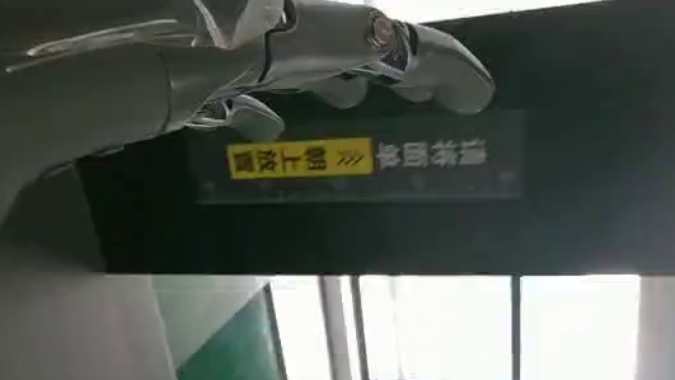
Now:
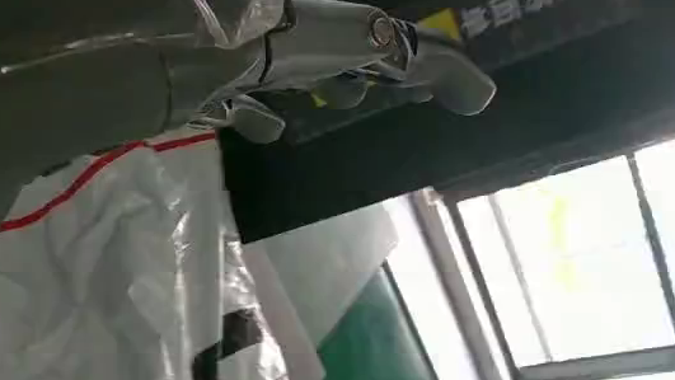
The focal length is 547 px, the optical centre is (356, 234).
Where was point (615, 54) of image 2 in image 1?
[493, 221]
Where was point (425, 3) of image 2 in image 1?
[350, 125]
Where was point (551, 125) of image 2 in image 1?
[429, 258]
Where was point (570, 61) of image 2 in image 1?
[456, 214]
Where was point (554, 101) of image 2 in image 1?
[437, 240]
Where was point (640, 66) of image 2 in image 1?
[508, 236]
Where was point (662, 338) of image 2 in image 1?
out of view
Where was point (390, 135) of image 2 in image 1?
[292, 222]
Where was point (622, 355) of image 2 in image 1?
out of view
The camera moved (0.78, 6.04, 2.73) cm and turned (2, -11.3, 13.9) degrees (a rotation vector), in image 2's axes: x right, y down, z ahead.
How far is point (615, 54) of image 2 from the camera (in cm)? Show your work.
In image 1: (493, 221)
Lens distortion: small
Corrected for the turn = (493, 221) rotated by (-2, 11.3, -13.9) degrees = (608, 191)
Disparity in y = 191 - 54 = 137 px
Pixels from centre = 191 - 234 = -43 px
Depth = (focal length * move down - pixels from centre * move ahead) / disparity = (547 * 6.04 - (-43) * 2.73) / 137 = (3303.88 - (-117.39)) / 137 = 3421.27 / 137 = 25.0 cm
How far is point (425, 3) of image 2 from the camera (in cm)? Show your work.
In image 1: (350, 125)
Lens distortion: small
Corrected for the turn = (350, 125) rotated by (-2, 11.3, -13.9) degrees = (434, 135)
Disparity in y = 135 - 3 = 132 px
Pixels from centre = 135 - 234 = -99 px
Depth = (focal length * move down - pixels from centre * move ahead) / disparity = (547 * 6.04 - (-99) * 2.73) / 132 = (3303.88 - (-270.27)) / 132 = 3574.15 / 132 = 27.1 cm
